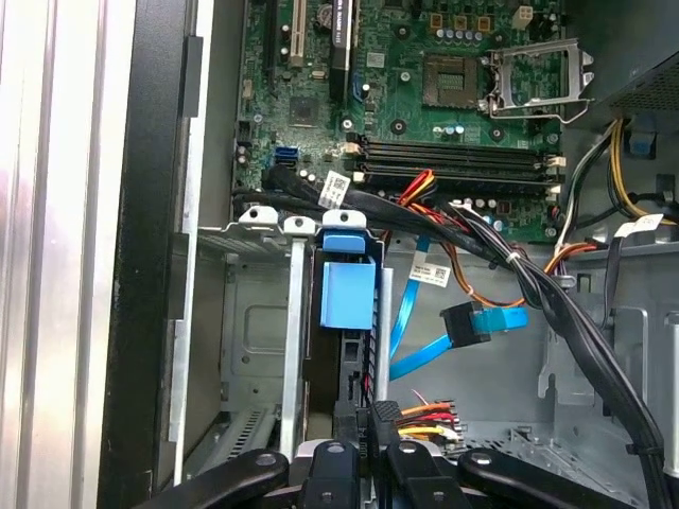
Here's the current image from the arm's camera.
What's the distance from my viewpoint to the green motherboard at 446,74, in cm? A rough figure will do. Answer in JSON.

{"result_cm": 32}

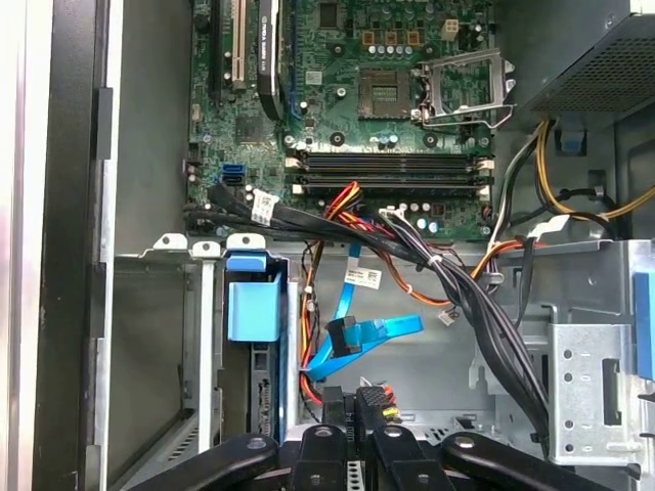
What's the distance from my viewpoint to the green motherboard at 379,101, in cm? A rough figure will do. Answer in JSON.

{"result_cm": 33}

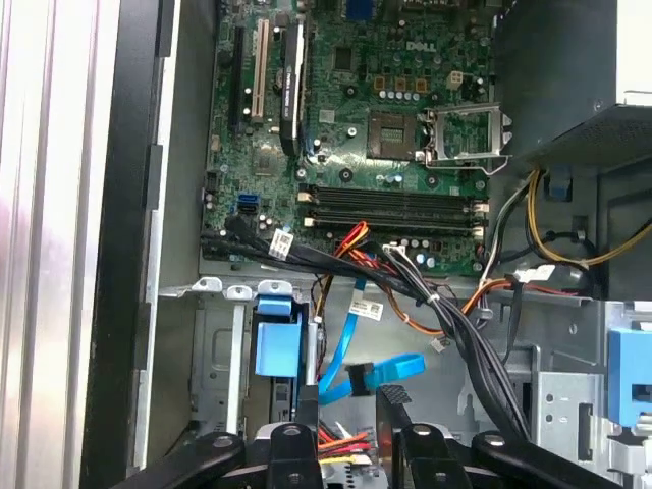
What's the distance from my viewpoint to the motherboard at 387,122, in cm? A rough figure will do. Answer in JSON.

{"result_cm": 35}

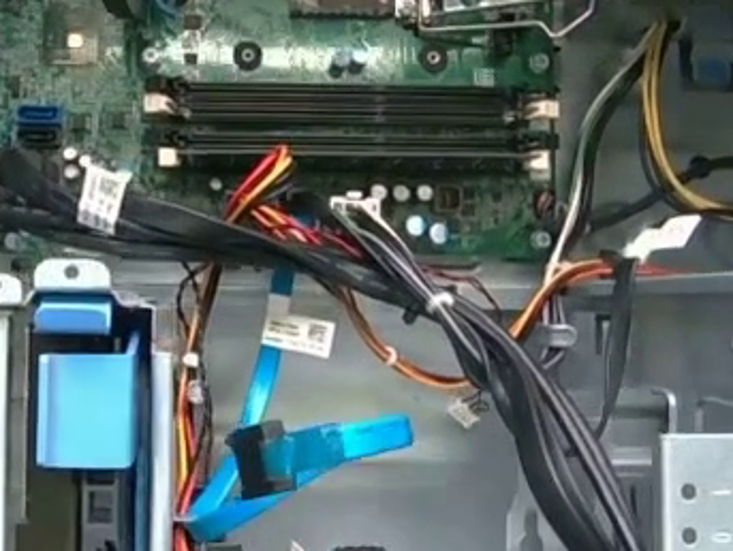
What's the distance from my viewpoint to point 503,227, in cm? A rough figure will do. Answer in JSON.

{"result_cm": 35}

